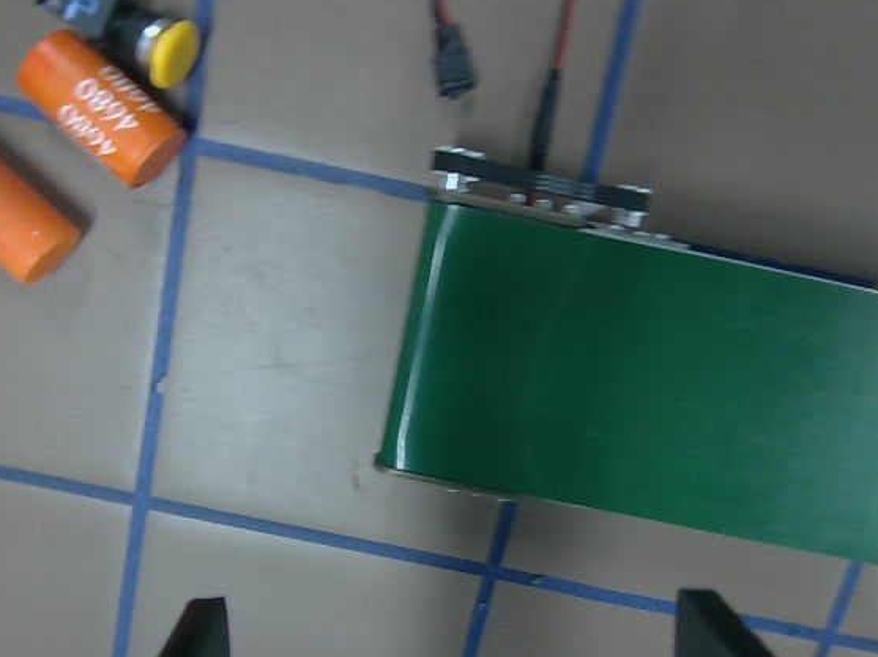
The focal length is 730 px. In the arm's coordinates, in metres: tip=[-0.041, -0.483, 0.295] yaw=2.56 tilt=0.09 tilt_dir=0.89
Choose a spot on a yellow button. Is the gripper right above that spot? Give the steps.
Yellow button: at (175, 46)
Spot straight below the gripper: (419, 366)
Error right in the image ≈ -0.130 m
Error up in the image ≈ 0.172 m
Image right, in the arm's axes = (cos(yaw), sin(yaw)) = (cos(2.56), sin(2.56)) = (-0.836, 0.549)
Image up, in the arm's axes = (-sin(yaw), cos(yaw)) = (-0.549, -0.836)
Move = error right · image right + error up · image up = -0.130 · (-0.836, 0.549) + 0.172 · (-0.549, -0.836) = (0.014, -0.215) m
Target = tip + move = (-0.041, -0.483) + (0.014, -0.215) = (-0.027, -0.698) m
Length of the move = √(0.014² + (-0.215)²) = 0.215 m
Lined up (within 0.02 m)? 0.215 ≥ 0.02, so no
